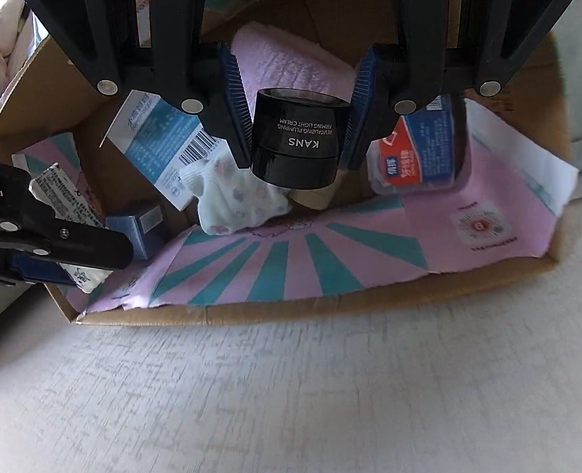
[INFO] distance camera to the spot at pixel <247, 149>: 10.5 cm
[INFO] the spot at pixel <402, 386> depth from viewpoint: 8.9 cm
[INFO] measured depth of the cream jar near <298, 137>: 9.7 cm
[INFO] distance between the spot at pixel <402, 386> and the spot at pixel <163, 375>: 11.3 cm
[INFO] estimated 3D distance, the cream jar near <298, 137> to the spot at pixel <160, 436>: 13.5 cm
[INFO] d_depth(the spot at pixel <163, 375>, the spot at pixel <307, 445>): 4.7 cm
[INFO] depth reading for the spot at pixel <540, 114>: 8.4 cm
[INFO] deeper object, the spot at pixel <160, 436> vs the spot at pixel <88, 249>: the spot at pixel <88, 249>
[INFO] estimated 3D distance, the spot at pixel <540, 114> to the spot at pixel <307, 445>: 16.2 cm
